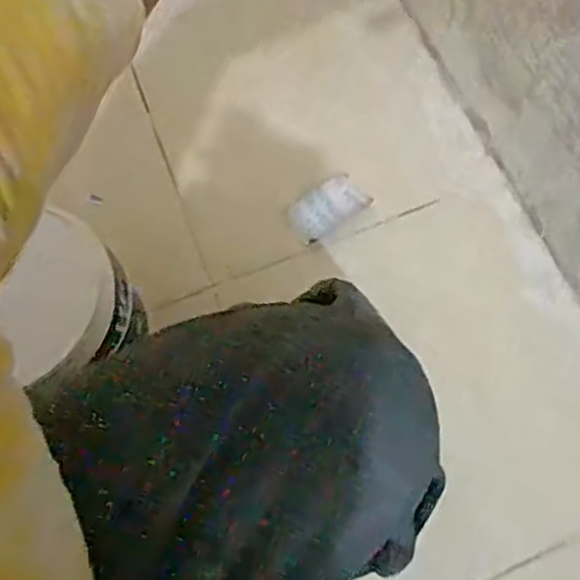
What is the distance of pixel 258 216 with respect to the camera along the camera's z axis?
0.822 meters

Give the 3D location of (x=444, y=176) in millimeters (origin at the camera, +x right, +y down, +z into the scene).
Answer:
(206, -153, 835)

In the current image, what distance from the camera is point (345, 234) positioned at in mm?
808

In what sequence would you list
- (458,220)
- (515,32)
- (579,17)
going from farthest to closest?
(458,220) → (515,32) → (579,17)

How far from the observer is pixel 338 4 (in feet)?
3.192

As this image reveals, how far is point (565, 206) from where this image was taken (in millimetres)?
729

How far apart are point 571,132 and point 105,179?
0.557 metres

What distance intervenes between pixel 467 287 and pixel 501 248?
0.223ft

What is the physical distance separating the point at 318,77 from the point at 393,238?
26.1cm

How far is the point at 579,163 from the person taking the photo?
66.5 cm

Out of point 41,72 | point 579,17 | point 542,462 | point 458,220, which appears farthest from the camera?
point 458,220

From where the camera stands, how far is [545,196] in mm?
758

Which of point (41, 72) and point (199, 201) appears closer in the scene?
point (41, 72)

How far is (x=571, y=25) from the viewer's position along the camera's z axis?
0.579 meters

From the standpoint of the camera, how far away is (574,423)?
73.8 cm

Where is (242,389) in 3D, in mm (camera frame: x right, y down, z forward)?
(-25, 53, 370)

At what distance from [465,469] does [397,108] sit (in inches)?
18.38

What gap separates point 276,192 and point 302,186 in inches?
1.36

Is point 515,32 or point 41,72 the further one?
point 515,32

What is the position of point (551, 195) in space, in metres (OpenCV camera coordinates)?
(0.314, -0.115, 0.747)

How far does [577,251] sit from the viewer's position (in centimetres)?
73.7

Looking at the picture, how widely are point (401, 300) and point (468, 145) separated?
0.239 meters

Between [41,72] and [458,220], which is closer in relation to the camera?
[41,72]
